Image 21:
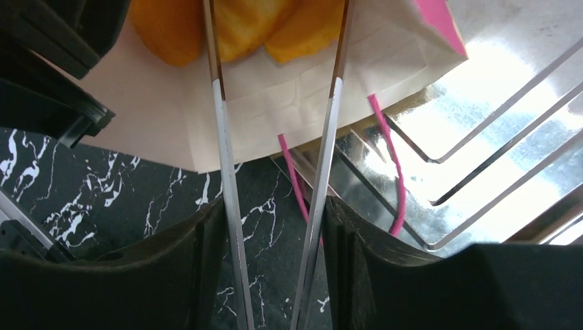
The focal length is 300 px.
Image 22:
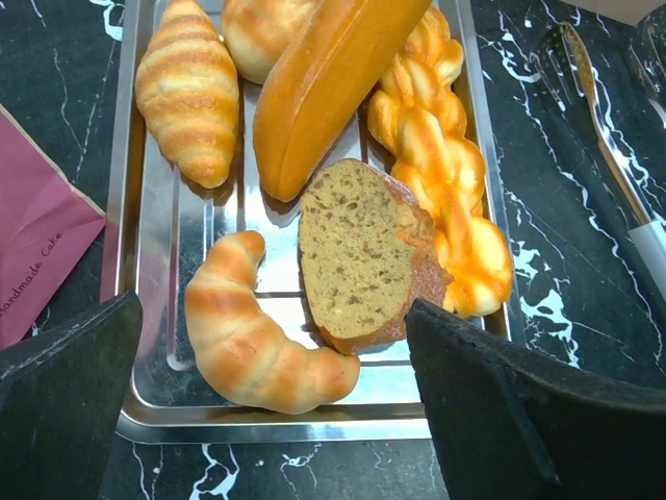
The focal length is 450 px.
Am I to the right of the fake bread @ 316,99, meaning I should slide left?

no

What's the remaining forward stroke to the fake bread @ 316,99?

approximately 0.148 m

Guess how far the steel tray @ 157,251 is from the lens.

approximately 0.293 m

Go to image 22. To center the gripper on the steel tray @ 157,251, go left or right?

left

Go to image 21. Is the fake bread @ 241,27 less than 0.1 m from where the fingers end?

no

